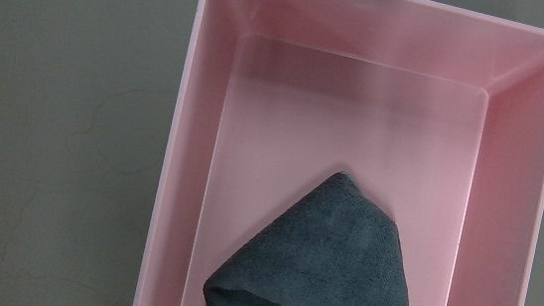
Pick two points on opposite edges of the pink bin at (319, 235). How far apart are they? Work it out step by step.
True size ≈ 24.6 cm
Endpoints: (155, 202), (528, 279)
Size in pixels = √((528 − 155)² + (279 − 202)²) = 381 px
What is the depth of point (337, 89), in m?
0.395
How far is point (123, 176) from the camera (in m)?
0.385
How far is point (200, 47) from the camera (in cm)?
29.3
